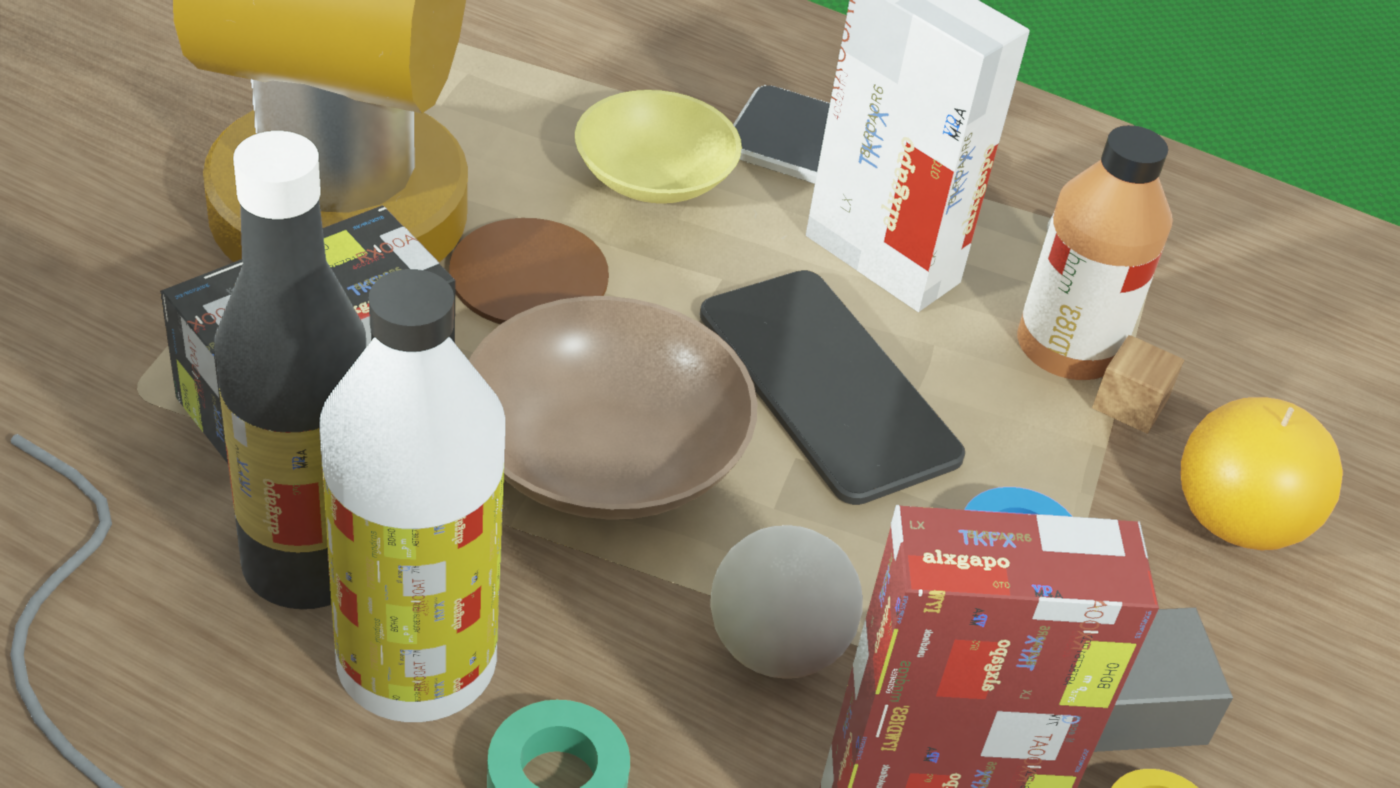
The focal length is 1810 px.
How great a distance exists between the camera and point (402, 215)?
3.106 feet

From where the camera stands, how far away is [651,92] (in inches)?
41.75

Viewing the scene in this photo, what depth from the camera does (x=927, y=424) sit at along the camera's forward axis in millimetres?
916

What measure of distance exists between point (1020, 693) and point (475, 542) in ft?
0.71

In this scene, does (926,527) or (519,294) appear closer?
(926,527)

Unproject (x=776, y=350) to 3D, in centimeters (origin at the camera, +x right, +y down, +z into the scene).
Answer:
(4.0, -2.3, 94.3)

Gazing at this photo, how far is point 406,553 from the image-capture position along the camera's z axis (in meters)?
0.69

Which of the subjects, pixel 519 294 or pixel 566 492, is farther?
pixel 519 294

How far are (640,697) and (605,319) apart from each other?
21.3 centimetres

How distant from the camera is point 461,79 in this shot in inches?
43.06

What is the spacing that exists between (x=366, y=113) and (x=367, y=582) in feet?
0.96

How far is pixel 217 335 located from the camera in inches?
28.36

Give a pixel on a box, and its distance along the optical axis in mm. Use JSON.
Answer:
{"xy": [913, 139], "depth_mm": 927}

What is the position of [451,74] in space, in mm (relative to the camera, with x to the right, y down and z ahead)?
(-150, -193, 1096)

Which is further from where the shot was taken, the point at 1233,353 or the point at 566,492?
the point at 1233,353

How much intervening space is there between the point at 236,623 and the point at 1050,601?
0.37 m

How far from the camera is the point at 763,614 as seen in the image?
0.76 metres

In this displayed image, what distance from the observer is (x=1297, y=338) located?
1005 millimetres

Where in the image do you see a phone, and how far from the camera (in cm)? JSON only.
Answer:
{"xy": [833, 387], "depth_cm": 92.8}
